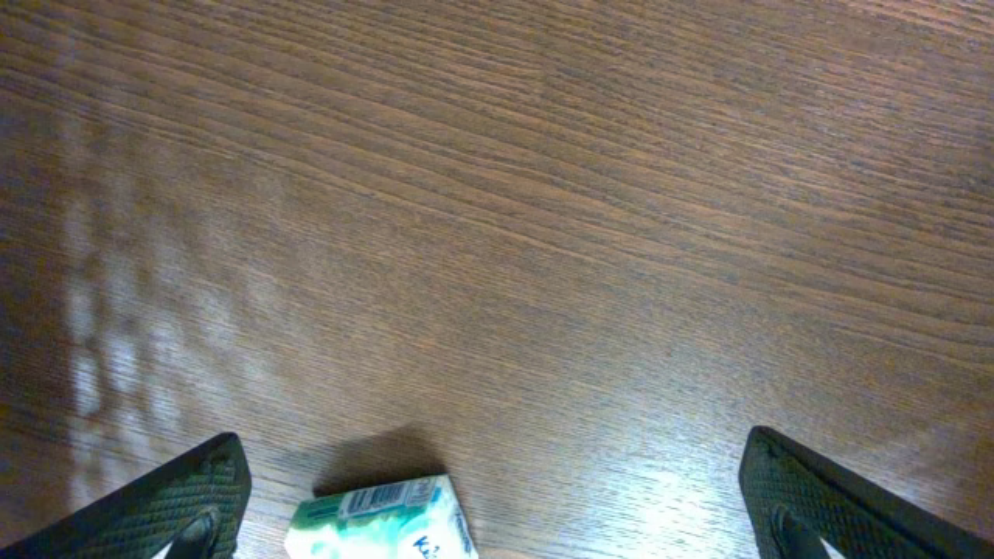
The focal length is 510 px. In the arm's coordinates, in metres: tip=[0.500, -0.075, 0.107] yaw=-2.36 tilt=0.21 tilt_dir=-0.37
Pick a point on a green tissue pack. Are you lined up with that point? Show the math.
Green tissue pack: pixel (398, 520)
Going straight down, the gripper lands at: (519, 291)
Error right in the image ≈ -0.048 m
Error up in the image ≈ -0.096 m
Image right, in the arm's axes = (cos(yaw), sin(yaw)) = (cos(-2.36), sin(-2.36)) = (-0.710, -0.704)
Image up, in the arm's axes = (-sin(yaw), cos(yaw)) = (0.704, -0.710)
Move = error right × image right + error up × image up = -0.048 × (-0.710, -0.704) + (-0.096) × (0.704, -0.710) = (-0.034, 0.102) m
Goal = tip + move = (0.500, -0.075) + (-0.034, 0.102) = (0.466, 0.027) m
Length of the move = √((-0.034)² + 0.102²) = 0.108 m
Lined up (within 0.02 m)? 0.108 ≥ 0.02, so no
